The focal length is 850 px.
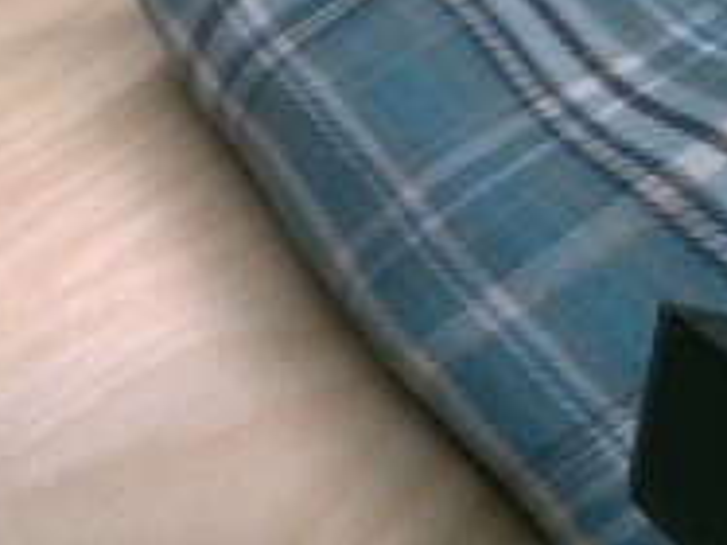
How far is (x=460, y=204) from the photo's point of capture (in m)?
0.139

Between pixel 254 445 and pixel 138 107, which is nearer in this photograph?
pixel 254 445

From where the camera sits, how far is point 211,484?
0.434ft

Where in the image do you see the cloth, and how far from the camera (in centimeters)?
(623, 83), 15.2 centimeters

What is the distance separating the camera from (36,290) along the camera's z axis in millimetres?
146

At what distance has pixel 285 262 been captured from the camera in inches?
6.42

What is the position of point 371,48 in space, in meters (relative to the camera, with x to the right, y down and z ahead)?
(0.001, -0.038, 0.149)

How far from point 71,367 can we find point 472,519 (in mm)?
71

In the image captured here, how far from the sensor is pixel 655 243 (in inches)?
5.39

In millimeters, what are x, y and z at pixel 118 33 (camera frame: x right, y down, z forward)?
(-57, -56, 193)

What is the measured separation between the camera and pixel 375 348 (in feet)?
0.489

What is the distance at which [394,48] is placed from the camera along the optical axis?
0.490ft

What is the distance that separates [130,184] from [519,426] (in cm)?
8.7

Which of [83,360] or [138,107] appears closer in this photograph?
[83,360]

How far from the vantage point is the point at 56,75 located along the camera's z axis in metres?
0.179

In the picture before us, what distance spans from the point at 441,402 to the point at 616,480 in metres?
0.028

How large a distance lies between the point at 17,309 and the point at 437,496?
0.260ft
